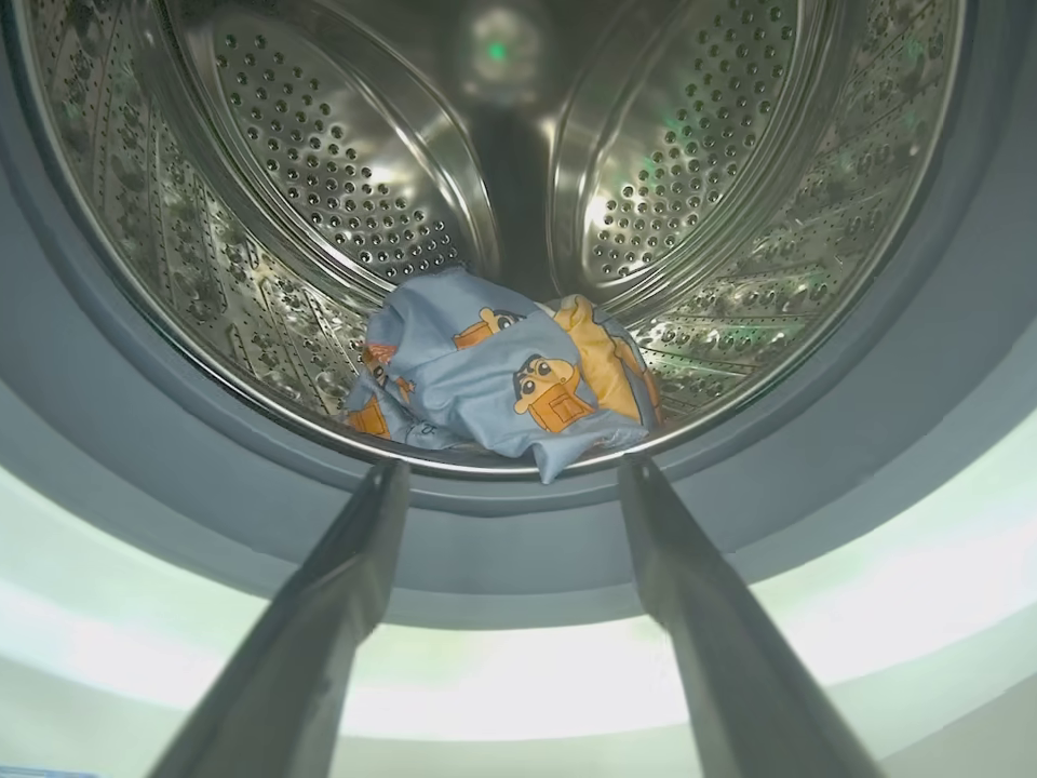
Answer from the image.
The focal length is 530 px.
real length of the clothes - 0.168 meters
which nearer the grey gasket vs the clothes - The grey gasket
